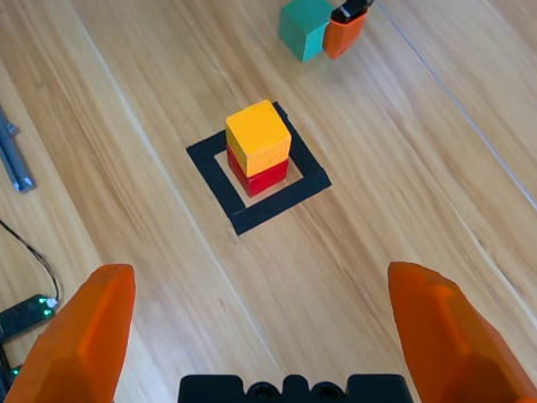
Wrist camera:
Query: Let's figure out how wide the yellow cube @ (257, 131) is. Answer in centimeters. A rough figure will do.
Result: 5 cm
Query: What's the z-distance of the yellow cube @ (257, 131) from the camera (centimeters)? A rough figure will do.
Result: 35 cm
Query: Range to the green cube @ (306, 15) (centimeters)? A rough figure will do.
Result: 42 cm
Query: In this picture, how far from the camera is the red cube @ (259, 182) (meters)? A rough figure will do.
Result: 0.40 m
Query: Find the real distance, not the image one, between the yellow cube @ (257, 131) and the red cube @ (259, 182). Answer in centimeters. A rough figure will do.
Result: 6 cm
